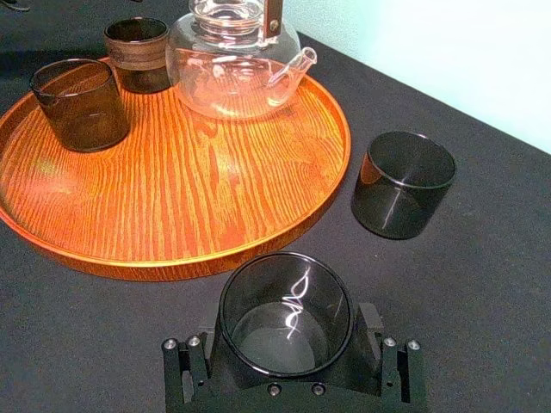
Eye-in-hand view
Q: how far apart point [261, 298] and point [119, 373]
In cm, please.
A: About 9.2 centimetres.
Q: Do you think point [429, 231] or point [261, 298] is closer to the camera?
A: Point [261, 298].
Q: From where this photo was taken, how far away is point [119, 373] (cm)?
A: About 19.3 centimetres.
Q: Distance between point [81, 344] and point [86, 378] please
In cm, please.
A: About 2.1 centimetres.
